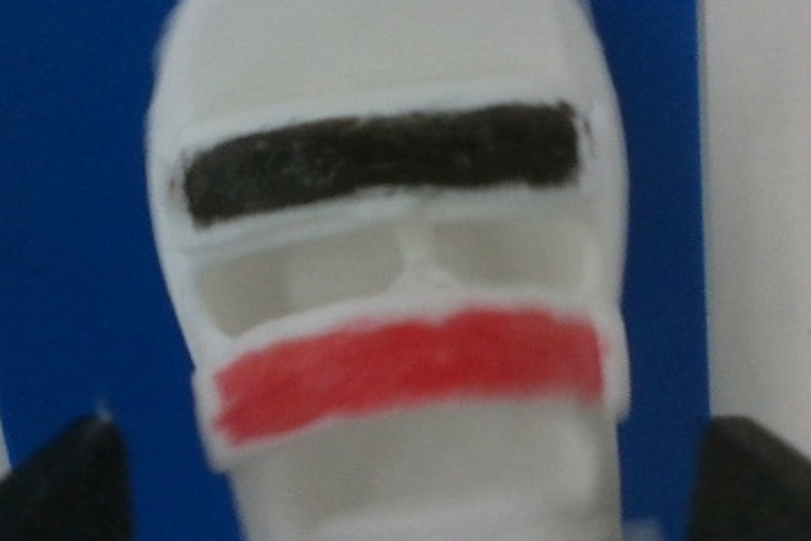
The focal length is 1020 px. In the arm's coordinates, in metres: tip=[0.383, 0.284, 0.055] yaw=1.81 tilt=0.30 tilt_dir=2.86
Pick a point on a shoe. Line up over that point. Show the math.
Shoe: at (395, 299)
Going straight down, the gripper lands at: (408, 498)
Offset right in the image ≈ -0.005 m
Offset up in the image ≈ 0.028 m
Image right, in the arm's axes = (cos(yaw), sin(yaw)) = (cos(1.81), sin(1.81)) = (-0.237, 0.972)
Image up, in the arm's axes = (-sin(yaw), cos(yaw)) = (-0.972, -0.237)
Move = offset right × image right + offset up × image up = -0.005 × (-0.237, 0.972) + 0.028 × (-0.972, -0.237) = (-0.026, -0.011) m
Target = tip + move = (0.383, 0.284) + (-0.026, -0.011) = (0.357, 0.273) m
Distance to move = √((-0.026)² + (-0.011)²) = 0.028 m
Lined up to begin with (within 0.02 m)? 0.028 ≥ 0.02, so no
